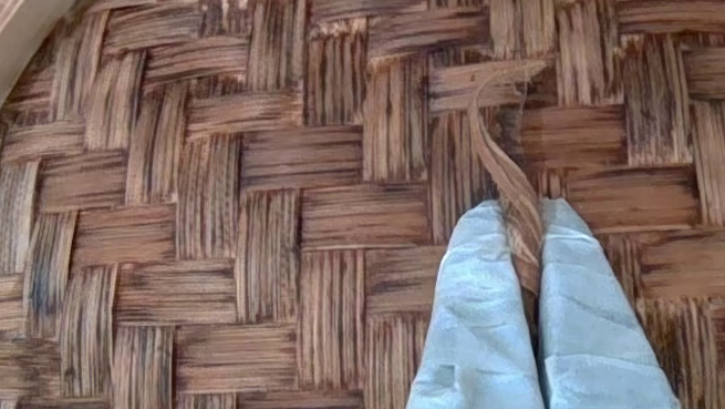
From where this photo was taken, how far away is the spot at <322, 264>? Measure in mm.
151 mm.

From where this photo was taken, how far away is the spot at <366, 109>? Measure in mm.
157 mm.

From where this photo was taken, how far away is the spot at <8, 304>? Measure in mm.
169 mm.

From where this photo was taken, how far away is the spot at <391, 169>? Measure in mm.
152 mm.

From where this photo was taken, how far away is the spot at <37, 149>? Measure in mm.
175 mm.

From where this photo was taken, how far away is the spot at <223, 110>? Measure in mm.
166 mm.

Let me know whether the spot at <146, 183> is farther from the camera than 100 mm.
Yes.

